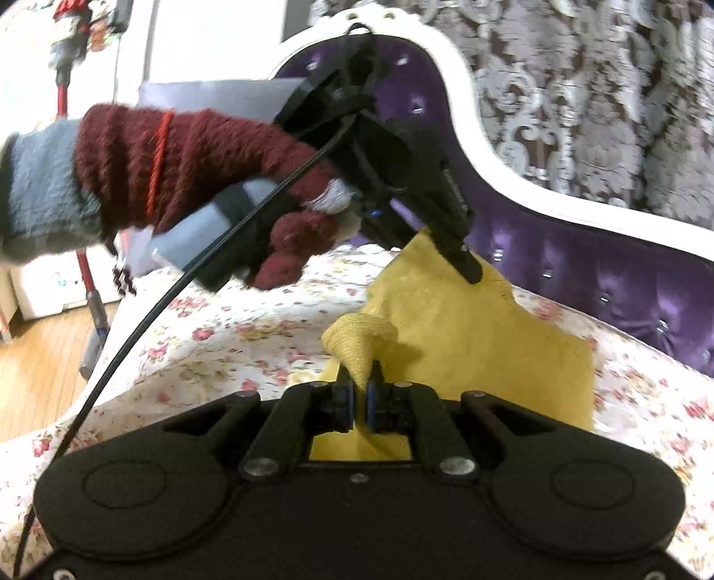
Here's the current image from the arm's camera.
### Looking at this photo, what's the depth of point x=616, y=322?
0.359 metres

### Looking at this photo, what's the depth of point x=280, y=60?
0.619 metres

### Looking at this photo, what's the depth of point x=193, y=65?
0.620 metres

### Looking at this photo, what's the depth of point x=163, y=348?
0.310 metres

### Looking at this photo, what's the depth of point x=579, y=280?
0.406 metres

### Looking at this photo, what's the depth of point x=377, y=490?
0.051 metres

